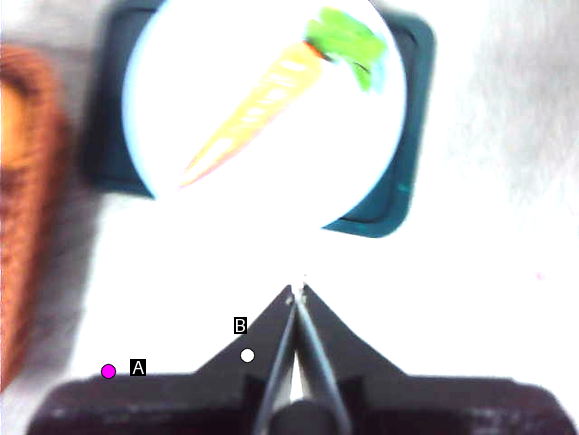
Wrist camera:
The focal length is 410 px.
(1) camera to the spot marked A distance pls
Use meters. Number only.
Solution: 0.329
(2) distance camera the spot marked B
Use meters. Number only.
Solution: 0.086
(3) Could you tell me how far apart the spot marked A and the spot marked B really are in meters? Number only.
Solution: 0.297
